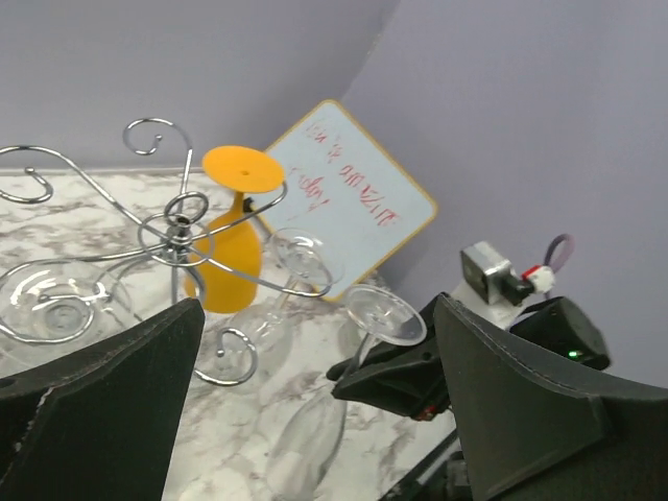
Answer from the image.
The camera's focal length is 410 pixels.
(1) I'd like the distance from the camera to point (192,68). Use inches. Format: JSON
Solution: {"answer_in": 27.5}
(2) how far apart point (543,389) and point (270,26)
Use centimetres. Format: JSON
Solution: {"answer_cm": 79.1}
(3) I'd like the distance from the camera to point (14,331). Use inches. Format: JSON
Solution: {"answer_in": 8.2}
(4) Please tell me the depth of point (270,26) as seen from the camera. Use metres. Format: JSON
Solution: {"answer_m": 0.718}
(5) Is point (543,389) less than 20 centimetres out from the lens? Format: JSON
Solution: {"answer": true}
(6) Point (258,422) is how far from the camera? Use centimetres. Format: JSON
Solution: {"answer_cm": 58.7}
